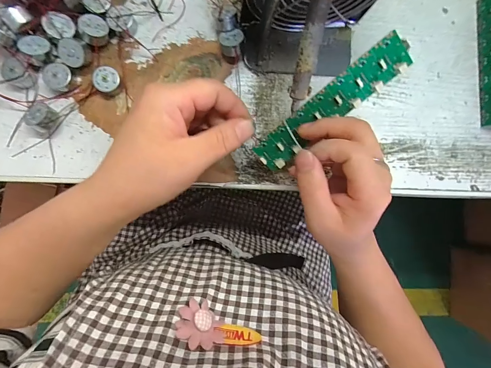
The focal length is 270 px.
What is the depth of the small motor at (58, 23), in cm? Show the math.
Endpoints: (41, 25), (75, 25)
Real size ≈ 3.0 cm
Size in the image = 75 - 41 = 34 px
Depth = focal length × real size / size in the image = 270 × 3.0 / 34 = 23.8 cm
